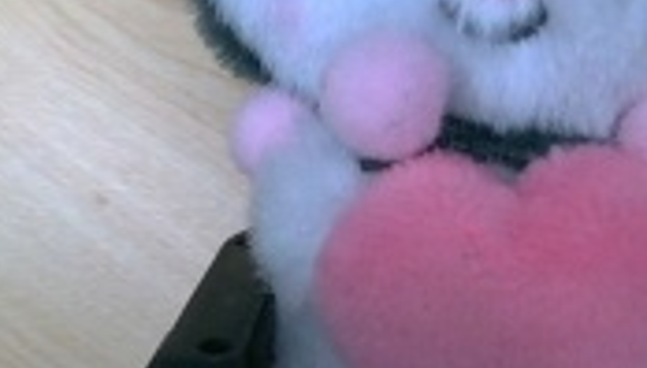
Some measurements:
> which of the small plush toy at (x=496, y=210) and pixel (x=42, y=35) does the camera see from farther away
Pixel (x=42, y=35).
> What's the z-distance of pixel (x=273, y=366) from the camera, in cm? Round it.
8 cm.
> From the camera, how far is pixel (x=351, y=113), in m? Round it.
0.07 m.
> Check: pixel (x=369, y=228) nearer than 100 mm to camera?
Yes.
